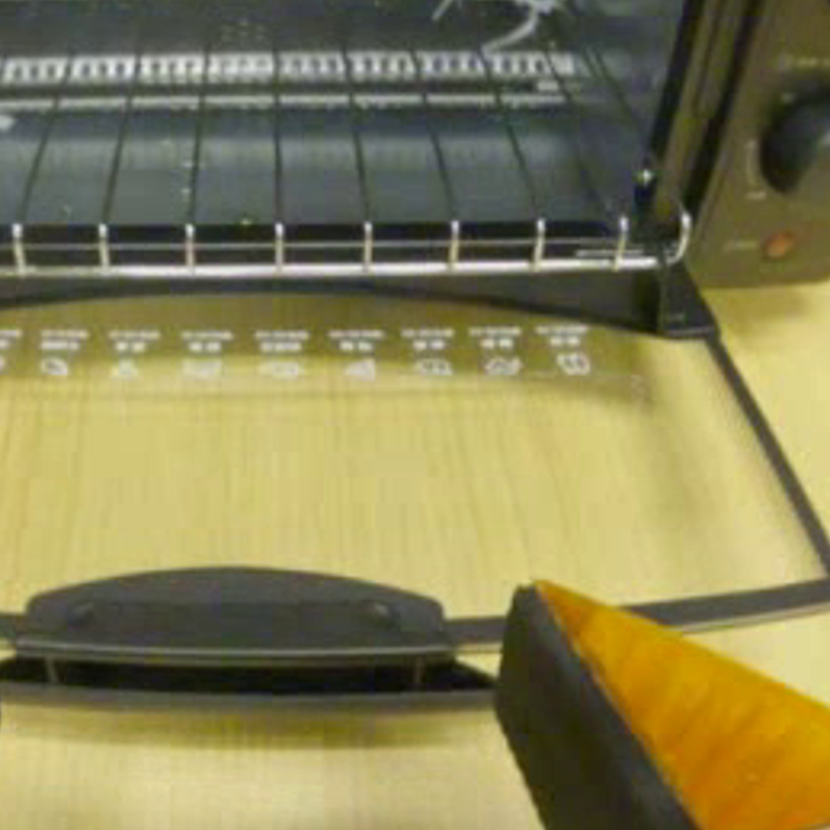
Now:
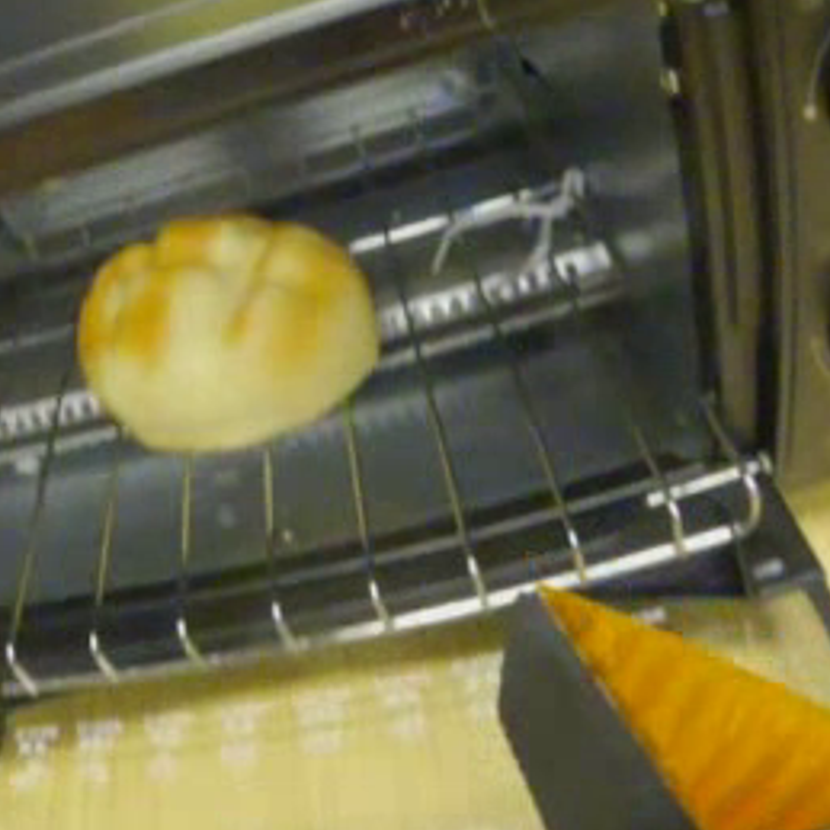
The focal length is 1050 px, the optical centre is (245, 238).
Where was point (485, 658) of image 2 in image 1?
[391, 358]
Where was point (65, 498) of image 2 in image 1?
[45, 150]
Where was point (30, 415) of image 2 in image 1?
[21, 80]
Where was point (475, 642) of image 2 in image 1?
[384, 344]
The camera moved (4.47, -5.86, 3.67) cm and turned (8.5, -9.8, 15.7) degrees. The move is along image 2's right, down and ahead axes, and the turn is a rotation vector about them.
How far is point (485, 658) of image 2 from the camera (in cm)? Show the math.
In image 1: (391, 358)
Lens distortion: too large to triangulate
Estimated depth ≈ 23.9 cm
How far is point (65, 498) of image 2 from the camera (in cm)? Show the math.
In image 1: (45, 150)
Lens distortion: too large to triangulate
Estimated depth ≈ 28.9 cm
